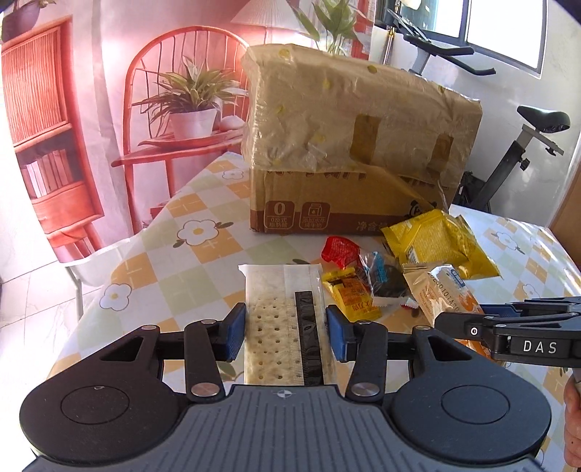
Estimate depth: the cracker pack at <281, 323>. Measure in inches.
approximately 5.0 inches

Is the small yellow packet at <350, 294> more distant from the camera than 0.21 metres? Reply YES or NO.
YES

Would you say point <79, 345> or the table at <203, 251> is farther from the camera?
the table at <203, 251>

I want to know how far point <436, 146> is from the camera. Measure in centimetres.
approximately 26.8 centimetres

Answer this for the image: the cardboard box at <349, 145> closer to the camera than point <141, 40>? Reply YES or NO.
YES

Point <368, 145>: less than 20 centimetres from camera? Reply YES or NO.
NO

